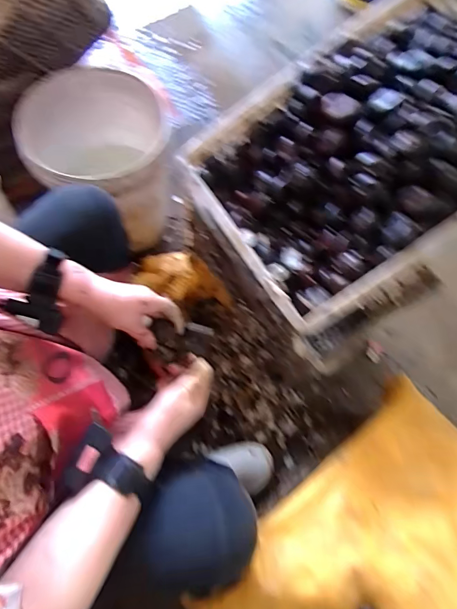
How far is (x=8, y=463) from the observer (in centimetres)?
35.8

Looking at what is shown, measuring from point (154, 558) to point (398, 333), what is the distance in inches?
34.00

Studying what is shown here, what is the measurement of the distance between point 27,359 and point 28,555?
0.20 metres

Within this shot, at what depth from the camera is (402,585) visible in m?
0.53

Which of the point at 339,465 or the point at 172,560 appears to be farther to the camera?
the point at 339,465

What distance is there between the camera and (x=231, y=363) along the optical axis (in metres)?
0.87

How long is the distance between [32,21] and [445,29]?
2.649 feet

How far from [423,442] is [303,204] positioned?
0.43m

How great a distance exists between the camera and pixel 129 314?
47.1cm

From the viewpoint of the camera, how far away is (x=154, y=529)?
398mm

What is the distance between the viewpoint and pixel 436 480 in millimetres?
584

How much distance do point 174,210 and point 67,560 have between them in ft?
3.06

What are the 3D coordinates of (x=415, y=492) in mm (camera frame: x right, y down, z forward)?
(285, 288, 579)

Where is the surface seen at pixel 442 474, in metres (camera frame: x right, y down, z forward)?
(0.331, 0.264, 0.588)

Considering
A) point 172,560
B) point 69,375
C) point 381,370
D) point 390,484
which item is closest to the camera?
point 172,560

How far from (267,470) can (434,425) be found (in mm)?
375

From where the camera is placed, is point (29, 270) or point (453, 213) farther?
point (453, 213)

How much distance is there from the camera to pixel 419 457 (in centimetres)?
60.1

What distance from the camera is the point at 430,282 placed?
2.523 ft

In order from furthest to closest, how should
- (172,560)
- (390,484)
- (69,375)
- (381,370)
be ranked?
(381,370)
(390,484)
(69,375)
(172,560)

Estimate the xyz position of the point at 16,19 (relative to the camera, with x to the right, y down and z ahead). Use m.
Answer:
(-0.452, -0.609, 0.719)

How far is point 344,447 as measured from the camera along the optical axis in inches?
24.44

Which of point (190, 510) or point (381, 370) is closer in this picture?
point (190, 510)
